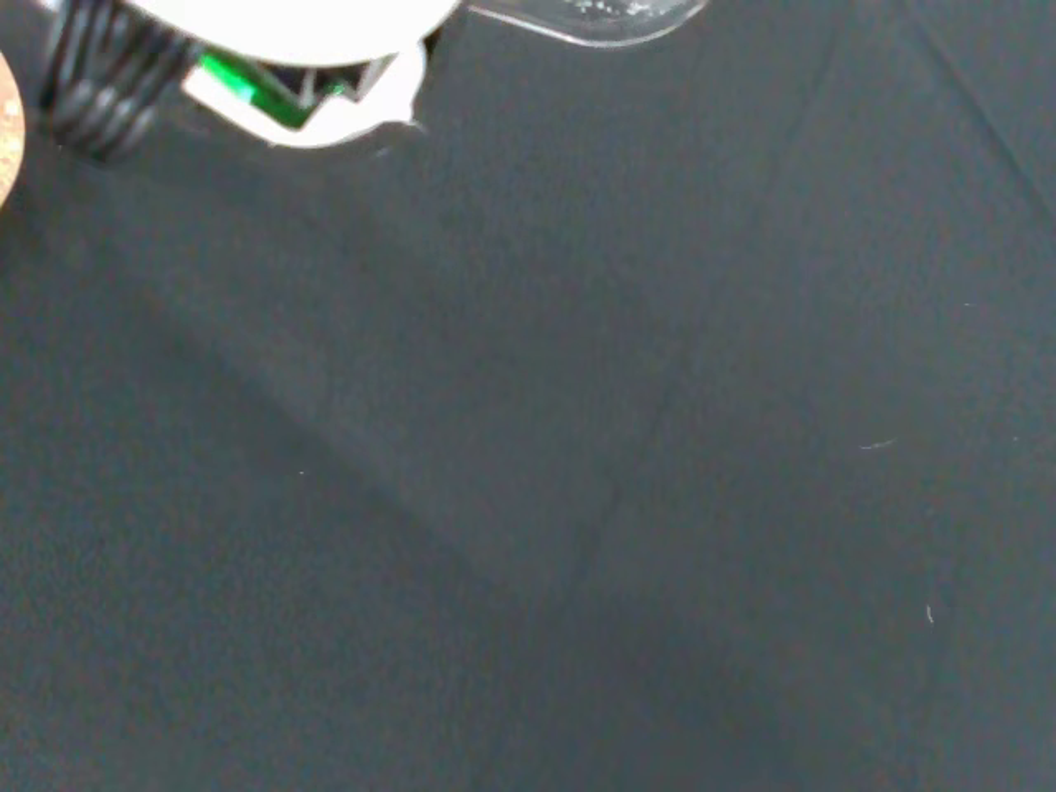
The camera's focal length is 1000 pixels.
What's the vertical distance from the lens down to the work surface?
roughly 29.9 centimeters
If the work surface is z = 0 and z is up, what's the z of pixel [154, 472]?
roughly 0.0 centimeters
